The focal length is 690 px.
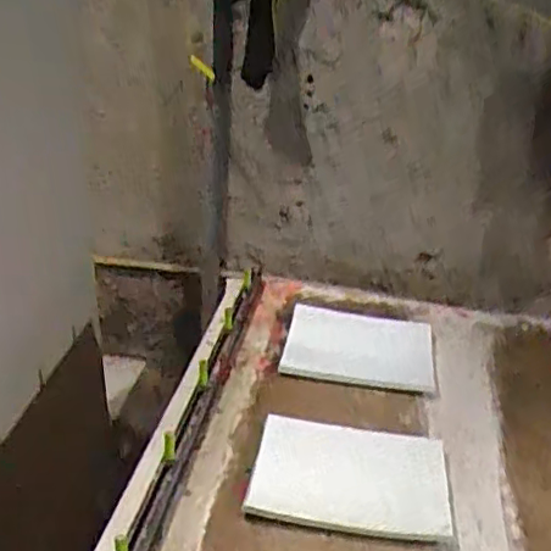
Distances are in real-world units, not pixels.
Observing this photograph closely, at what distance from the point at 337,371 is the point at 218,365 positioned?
7.94 inches

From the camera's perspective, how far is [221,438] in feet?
3.216

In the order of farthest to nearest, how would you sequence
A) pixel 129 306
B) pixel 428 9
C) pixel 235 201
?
1. pixel 129 306
2. pixel 235 201
3. pixel 428 9

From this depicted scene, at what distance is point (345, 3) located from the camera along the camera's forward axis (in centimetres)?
157.5

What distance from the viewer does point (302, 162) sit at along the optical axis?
1.904 metres

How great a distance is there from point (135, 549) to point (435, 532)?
37.2cm

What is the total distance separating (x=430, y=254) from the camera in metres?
1.946

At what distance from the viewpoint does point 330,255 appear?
2.008m

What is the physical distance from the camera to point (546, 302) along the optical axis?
1964 mm

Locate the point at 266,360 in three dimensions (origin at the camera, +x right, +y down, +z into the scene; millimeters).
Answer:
(-16, 147, 1183)

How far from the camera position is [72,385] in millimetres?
1892

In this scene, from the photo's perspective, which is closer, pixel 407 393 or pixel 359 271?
pixel 407 393

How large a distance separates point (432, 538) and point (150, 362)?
5.185ft

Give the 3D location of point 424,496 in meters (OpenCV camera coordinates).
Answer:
(0.198, 0.294, 0.899)

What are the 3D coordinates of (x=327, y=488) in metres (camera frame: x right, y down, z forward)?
(0.070, 0.286, 0.909)

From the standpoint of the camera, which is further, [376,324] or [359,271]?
[359,271]

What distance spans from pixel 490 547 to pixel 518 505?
0.322ft

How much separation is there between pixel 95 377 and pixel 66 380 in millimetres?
112

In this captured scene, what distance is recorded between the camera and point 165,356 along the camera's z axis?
2.258 m

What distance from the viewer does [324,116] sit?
1.795 meters

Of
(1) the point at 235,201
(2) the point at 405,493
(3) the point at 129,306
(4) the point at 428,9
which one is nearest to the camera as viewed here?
(2) the point at 405,493

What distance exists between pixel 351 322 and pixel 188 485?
49.6 cm

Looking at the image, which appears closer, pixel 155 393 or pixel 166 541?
pixel 166 541
